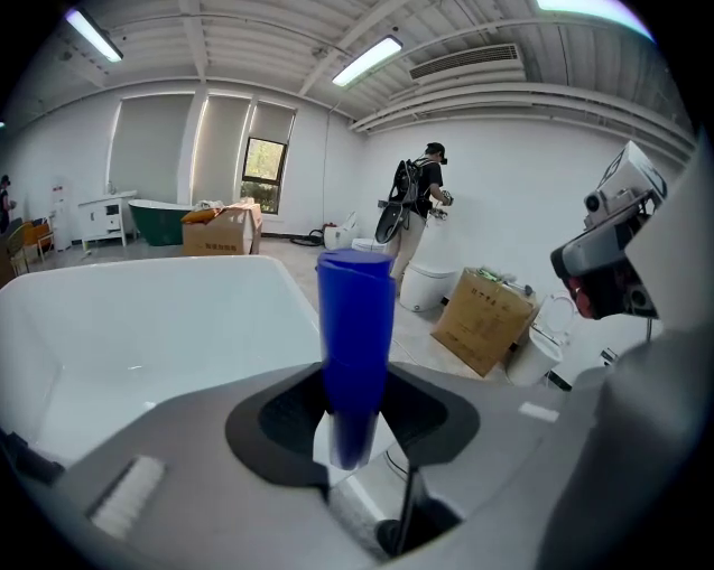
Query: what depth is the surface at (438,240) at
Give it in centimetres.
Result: 217.9
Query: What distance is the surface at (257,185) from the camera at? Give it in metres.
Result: 2.724
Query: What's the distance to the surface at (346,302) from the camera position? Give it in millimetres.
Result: 65
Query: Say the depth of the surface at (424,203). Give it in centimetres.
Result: 153.2
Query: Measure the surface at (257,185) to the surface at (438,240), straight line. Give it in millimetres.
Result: 3420
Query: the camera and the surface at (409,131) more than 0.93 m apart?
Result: Yes
